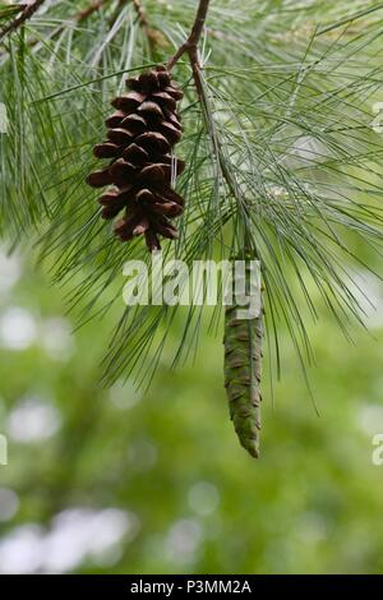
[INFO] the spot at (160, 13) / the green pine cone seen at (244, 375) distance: 66.0 cm
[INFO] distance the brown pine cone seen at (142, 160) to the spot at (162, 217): 4.5 cm
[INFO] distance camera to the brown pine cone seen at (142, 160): 104.3 cm
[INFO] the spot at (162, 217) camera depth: 103.5 cm
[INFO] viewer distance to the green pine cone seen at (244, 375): 100.8 cm
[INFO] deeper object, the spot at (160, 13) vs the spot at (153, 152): the spot at (160, 13)
